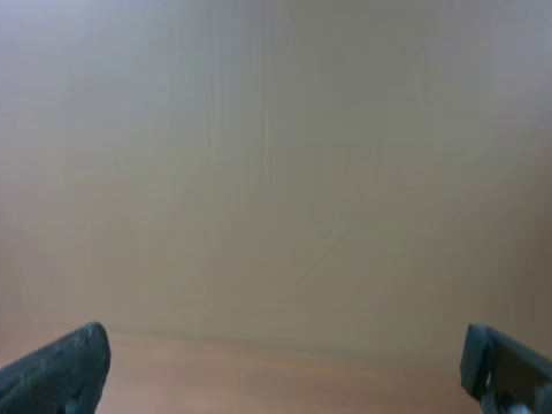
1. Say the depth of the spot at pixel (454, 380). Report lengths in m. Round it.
0.59 m or so.
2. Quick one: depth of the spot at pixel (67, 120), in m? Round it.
I'd say 0.72 m.
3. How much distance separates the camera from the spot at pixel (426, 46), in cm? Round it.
I'd estimate 56 cm.
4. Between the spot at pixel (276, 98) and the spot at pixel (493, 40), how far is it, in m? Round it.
About 0.34 m.
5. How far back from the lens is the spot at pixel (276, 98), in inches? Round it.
I'd estimate 25 in.
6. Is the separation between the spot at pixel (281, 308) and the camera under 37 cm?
no
